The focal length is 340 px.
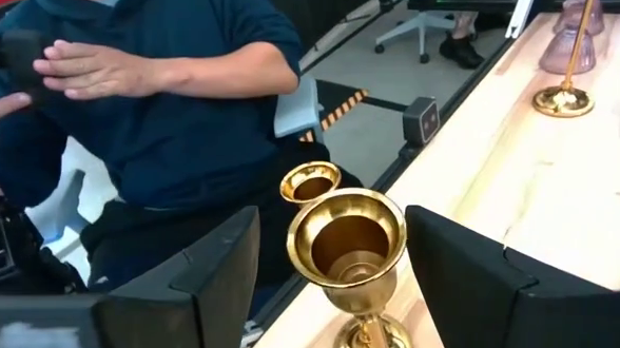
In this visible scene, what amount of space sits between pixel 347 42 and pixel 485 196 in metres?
2.685

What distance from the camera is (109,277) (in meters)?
0.620

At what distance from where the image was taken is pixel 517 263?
0.228 feet

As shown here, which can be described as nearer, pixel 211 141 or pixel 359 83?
pixel 211 141

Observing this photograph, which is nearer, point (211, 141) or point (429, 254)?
point (429, 254)

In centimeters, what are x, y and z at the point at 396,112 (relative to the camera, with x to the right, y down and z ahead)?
(49.4, -35.1, 194.7)

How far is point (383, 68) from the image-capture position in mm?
2355

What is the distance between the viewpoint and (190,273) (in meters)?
0.065

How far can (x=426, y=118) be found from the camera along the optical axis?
42.7cm

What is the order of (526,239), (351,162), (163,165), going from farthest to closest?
(351,162)
(163,165)
(526,239)

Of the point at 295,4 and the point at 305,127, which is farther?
the point at 295,4

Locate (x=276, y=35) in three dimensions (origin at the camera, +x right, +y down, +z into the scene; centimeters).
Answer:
(-5.8, -24.5, 59.9)

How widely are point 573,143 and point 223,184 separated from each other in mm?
551

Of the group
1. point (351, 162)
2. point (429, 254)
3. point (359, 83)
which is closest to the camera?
point (429, 254)

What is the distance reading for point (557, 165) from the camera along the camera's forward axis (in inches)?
14.84

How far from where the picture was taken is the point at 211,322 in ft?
0.212

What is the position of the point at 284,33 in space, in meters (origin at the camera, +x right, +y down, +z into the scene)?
(-0.046, -0.252, 0.607)

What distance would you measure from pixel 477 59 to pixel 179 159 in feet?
6.446

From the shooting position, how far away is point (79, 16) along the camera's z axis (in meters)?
0.511

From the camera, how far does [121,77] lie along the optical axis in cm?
46.0

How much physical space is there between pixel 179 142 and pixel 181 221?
0.165 meters

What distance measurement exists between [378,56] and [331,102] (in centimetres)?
67.0

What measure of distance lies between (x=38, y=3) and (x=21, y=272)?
1.339ft
